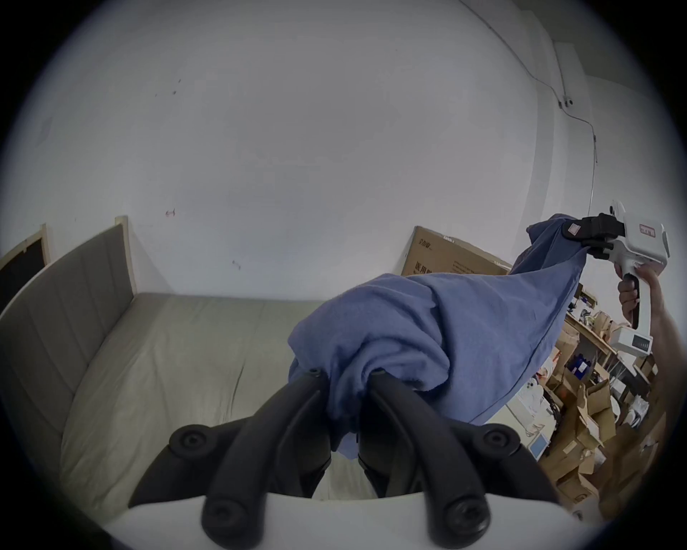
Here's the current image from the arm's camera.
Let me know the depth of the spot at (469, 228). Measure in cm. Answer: 126.6 cm
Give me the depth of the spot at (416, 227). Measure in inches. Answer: 43.8 in
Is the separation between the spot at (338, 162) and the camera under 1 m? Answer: yes
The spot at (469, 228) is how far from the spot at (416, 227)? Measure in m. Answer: 0.513 m
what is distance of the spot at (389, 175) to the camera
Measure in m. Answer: 0.921 m
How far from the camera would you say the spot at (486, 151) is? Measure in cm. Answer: 101.2 cm
